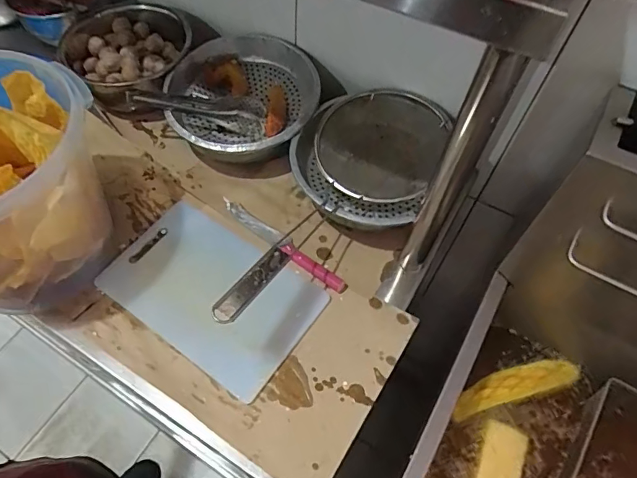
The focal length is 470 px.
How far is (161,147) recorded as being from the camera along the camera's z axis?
2.762 ft

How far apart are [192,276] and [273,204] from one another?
18.2cm

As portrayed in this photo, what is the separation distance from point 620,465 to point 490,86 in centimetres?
60.1

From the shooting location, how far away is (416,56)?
1065 millimetres

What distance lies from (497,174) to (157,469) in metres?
1.180

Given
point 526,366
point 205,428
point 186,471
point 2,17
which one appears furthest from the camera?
point 186,471

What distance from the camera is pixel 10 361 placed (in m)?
1.474

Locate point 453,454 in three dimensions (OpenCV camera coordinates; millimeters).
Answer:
(196, 314, 705)

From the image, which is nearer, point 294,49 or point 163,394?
point 163,394

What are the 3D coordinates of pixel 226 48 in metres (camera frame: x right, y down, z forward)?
(-0.167, -0.346, 0.844)

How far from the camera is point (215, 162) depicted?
2.587 feet

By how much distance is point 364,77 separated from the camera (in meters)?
1.086

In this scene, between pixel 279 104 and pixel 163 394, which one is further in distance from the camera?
pixel 279 104

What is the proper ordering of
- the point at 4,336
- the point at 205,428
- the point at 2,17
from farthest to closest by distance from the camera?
the point at 4,336
the point at 2,17
the point at 205,428

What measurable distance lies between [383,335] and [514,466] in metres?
0.282

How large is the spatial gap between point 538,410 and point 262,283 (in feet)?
1.634

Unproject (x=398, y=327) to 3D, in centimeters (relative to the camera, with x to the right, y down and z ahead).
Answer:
(11.0, 12.2, 66.4)

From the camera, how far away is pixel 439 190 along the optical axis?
22.61 inches

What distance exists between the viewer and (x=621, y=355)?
0.770 metres

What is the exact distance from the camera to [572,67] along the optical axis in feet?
2.089

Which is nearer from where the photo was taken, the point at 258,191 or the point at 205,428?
the point at 205,428

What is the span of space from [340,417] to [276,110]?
0.514m

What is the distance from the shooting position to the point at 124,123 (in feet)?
2.857
